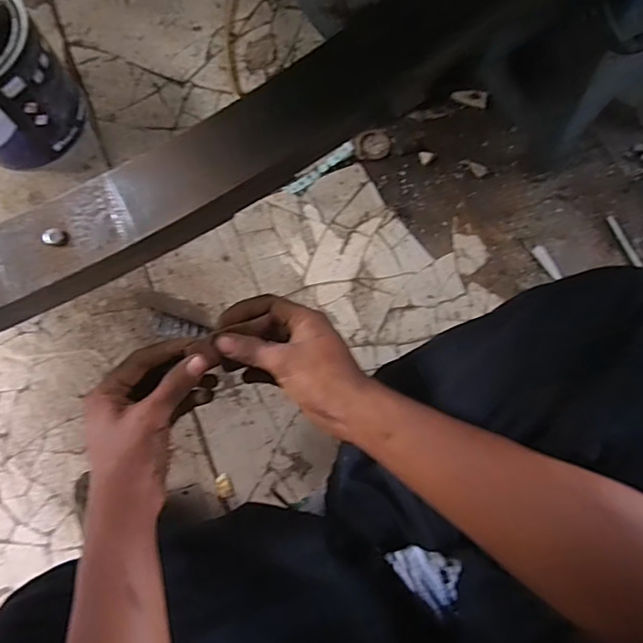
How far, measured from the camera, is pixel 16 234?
363mm

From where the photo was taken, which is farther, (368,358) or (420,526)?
(368,358)

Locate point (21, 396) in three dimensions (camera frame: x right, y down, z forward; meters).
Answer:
(-0.347, 0.086, 0.584)

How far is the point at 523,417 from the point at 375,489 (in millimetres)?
135

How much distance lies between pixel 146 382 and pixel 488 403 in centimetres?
27.0

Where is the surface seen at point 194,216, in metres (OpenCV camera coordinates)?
(-0.095, -0.078, 0.378)

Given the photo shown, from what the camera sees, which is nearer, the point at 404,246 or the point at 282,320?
the point at 282,320

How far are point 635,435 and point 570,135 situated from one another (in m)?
0.409

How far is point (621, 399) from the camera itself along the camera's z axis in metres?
0.361

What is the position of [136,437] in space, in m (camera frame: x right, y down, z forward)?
(-0.132, 0.083, 0.365)

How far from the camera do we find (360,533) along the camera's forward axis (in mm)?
437

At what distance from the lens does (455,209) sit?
2.114 ft

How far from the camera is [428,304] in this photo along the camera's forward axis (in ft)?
2.023

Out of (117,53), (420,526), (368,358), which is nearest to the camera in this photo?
(420,526)

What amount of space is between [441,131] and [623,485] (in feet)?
1.534

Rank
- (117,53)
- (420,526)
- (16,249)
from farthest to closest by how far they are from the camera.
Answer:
(117,53) > (420,526) > (16,249)

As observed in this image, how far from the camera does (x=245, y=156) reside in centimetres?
37.8

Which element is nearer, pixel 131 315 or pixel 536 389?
pixel 536 389

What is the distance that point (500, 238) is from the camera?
636 mm

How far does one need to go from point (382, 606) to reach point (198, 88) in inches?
24.16

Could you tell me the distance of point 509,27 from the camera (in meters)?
0.608

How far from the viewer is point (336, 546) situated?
1.426ft

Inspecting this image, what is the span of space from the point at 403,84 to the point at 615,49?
30.5cm
